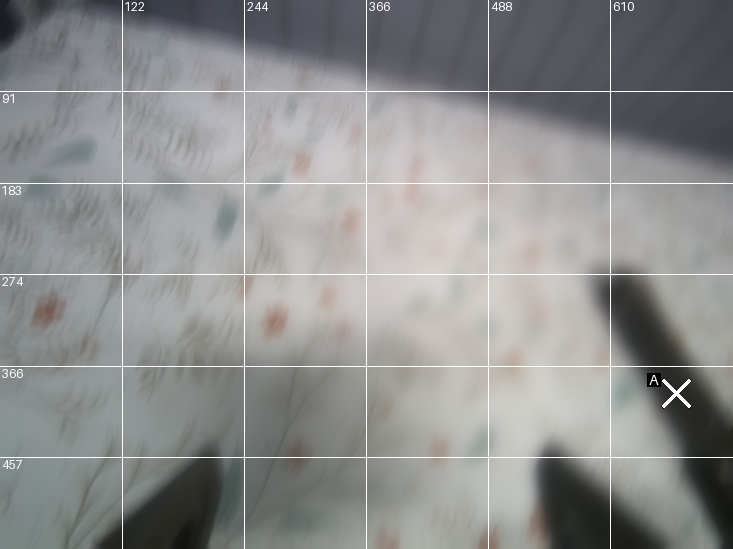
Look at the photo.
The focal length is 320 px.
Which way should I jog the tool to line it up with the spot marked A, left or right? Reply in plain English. Hmm, right.
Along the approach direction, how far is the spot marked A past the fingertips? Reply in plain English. 11.0 centimeters forward.
